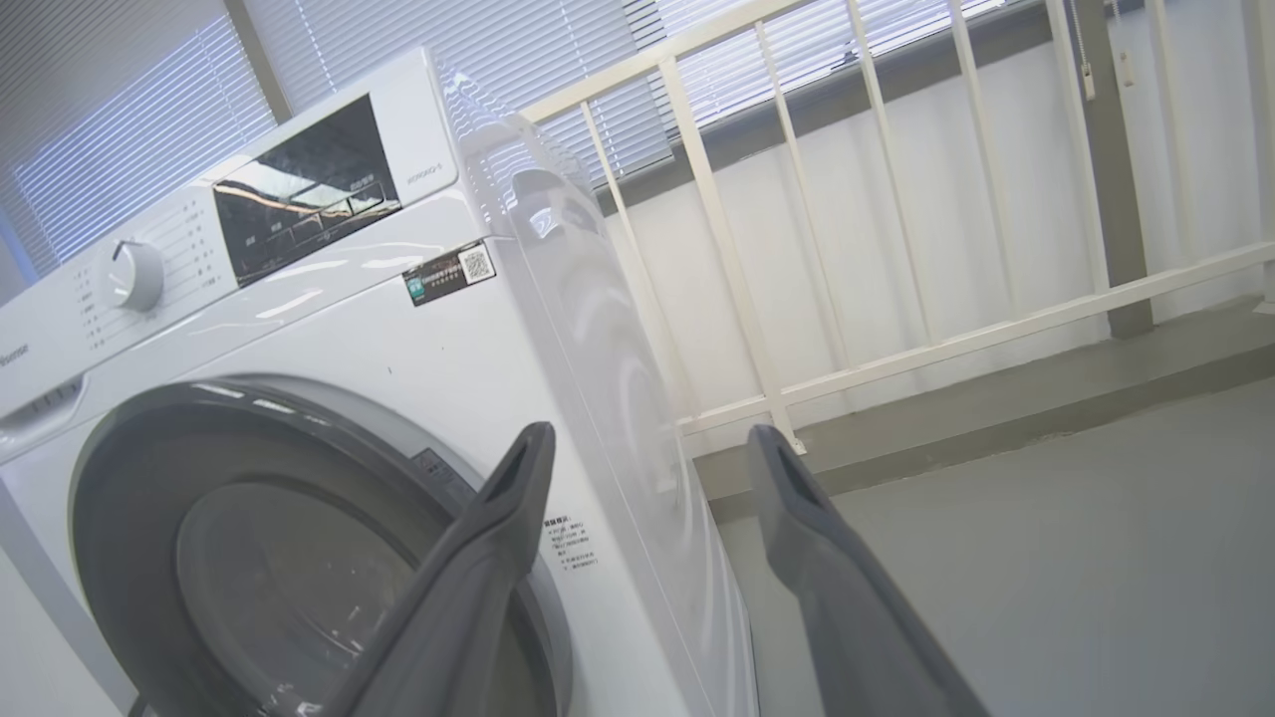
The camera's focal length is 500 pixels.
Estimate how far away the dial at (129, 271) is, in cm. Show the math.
Actual size ≈ 5.6 cm
Opposite edges: (129, 240), (129, 309)
Size in pixels = 309 − 240 = 69 px
Depth = focal length × actual size ÷ size in pixels = 500 × 5.6 ÷ 69 = 40.6 cm
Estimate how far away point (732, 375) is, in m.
1.148
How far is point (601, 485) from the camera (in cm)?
36.8
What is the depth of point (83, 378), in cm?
40.5
